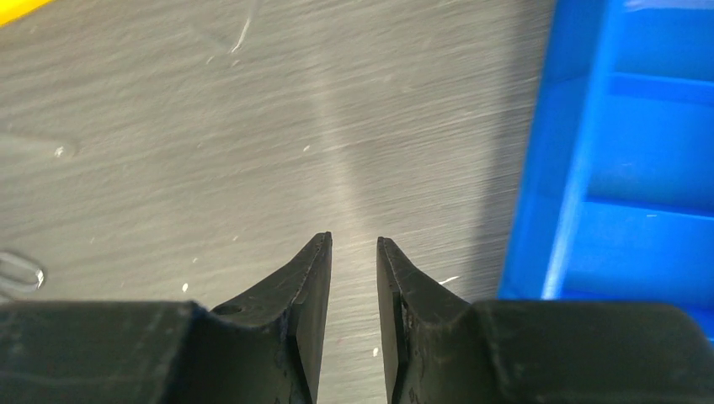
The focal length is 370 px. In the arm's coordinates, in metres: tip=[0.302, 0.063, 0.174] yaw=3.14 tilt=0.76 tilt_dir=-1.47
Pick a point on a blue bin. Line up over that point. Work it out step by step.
Blue bin: pixel (613, 233)
Where the gripper would land: (373, 198)
Error right in the picture: about 0.198 m
Error up in the picture: about -0.026 m
Picture right, in the arm's axes = (cos(yaw), sin(yaw)) = (cos(3.14), sin(3.14)) = (-1.000, 0.002)
Picture up, in the arm's axes = (-sin(yaw), cos(yaw)) = (-0.002, -1.000)
Move = error right * picture right + error up * picture up = 0.198 * (-1.000, 0.002) + (-0.026) * (-0.002, -1.000) = (-0.198, 0.026) m
Goal = tip + move = (0.302, 0.063) + (-0.198, 0.026) = (0.104, 0.089) m
Distance to move = sqrt((-0.198)^2 + 0.026^2) = 0.200 m
Lined up before moving (within 0.02 m)? 0.200 >= 0.02, so no
